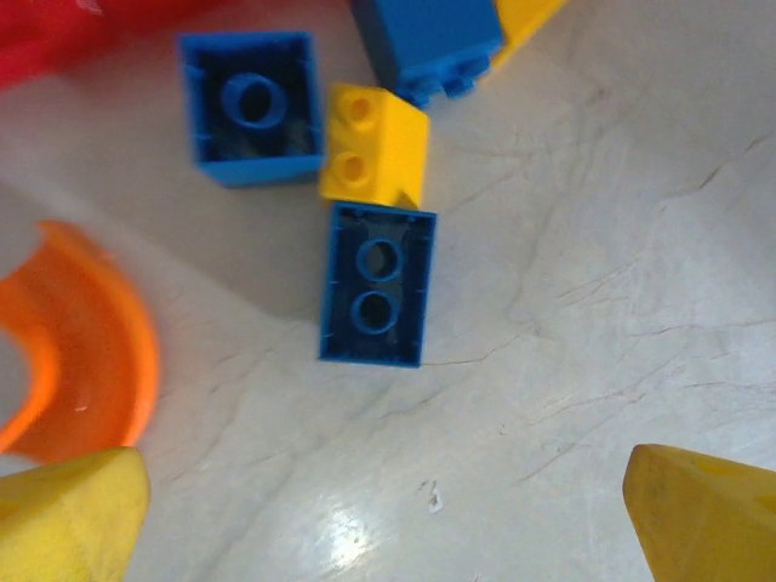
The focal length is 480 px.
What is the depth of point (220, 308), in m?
0.160
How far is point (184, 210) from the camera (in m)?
0.156
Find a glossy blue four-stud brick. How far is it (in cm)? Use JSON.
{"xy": [429, 47], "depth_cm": 13.2}
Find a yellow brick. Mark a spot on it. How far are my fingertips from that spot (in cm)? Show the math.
Where the fingertips would meet: pixel (385, 472), depth ≈ 9.3 cm
Yellow brick: pixel (376, 132), depth ≈ 13.3 cm
Forward = object depth - fingertip depth = 13.3 - 9.3 = 4.0 cm
Right of the fingertips ≈ -0.2 cm
Down from the fingertips ≈ -8.0 cm
Distance = √(forward² + right² + down²) = √(4.0² + (-0.2)² + (-8.0)²) = 8.9 cm
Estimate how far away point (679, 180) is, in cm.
17.8
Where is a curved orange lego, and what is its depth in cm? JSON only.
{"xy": [79, 321], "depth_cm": 14.0}
